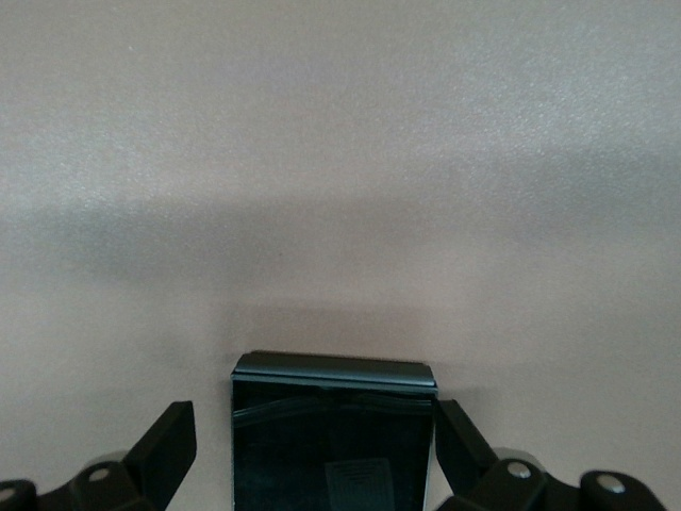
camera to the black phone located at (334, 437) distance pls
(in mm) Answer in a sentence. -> Measured from the camera, the black phone located at (334, 437) is 141 mm away.
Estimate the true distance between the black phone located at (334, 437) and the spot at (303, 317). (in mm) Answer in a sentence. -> Measured point to point, the black phone located at (334, 437) and the spot at (303, 317) are 42 mm apart.
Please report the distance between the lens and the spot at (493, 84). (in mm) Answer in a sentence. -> From the viewpoint of this photo, the spot at (493, 84) is 132 mm away.
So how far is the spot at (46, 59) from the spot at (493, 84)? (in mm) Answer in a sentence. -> The spot at (493, 84) lies at a distance from the spot at (46, 59) of about 149 mm.
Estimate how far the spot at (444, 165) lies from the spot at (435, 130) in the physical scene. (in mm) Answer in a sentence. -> The spot at (435, 130) and the spot at (444, 165) sit about 12 mm from each other.
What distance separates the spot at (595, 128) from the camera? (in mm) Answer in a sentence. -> In this image, the depth of the spot at (595, 128) is roughly 133 mm.
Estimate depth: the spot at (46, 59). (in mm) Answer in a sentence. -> The distance between the lens and the spot at (46, 59) is 138 mm.
